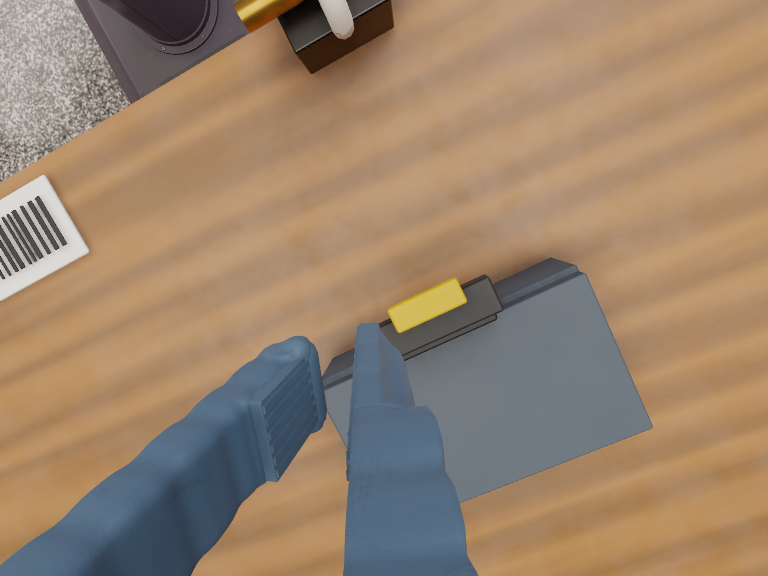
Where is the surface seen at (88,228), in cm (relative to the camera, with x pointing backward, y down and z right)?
(-40.2, -5.6, -27.7)

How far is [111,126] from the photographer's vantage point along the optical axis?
0.385 metres

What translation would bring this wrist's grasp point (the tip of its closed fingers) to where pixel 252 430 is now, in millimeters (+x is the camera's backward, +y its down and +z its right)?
(54, 13, -31)

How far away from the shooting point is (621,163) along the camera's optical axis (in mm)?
359

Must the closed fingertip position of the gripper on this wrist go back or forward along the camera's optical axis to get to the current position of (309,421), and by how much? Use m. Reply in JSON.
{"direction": "back", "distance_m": 0.024}

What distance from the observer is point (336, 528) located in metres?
0.437

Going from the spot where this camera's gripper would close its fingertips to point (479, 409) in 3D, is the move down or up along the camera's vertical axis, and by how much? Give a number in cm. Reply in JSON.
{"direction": "down", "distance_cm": 6.0}

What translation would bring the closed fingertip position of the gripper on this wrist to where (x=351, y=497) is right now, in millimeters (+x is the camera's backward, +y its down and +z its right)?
(106, 9, 4)

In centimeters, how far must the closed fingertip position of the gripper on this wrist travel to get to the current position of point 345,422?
16.5

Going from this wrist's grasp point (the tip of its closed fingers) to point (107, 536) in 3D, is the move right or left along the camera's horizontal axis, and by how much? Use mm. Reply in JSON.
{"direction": "left", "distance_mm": 47}

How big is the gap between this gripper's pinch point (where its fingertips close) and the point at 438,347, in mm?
141

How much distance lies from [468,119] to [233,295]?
10.37 inches

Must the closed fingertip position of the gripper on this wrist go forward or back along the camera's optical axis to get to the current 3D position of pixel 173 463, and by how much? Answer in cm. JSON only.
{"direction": "back", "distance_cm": 8.2}

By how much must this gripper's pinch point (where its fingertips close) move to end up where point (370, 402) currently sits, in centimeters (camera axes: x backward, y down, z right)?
(6.9, 0.0, 0.7)

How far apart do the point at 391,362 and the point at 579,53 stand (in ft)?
1.069

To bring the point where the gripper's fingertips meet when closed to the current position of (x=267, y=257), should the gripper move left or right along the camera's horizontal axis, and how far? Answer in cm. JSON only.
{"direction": "left", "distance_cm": 9.6}

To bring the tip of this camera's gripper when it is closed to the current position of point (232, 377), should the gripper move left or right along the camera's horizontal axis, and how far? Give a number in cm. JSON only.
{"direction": "left", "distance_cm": 4.2}

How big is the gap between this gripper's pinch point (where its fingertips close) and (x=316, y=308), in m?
0.216

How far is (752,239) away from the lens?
1.187 feet

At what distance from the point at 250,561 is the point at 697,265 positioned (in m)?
0.519
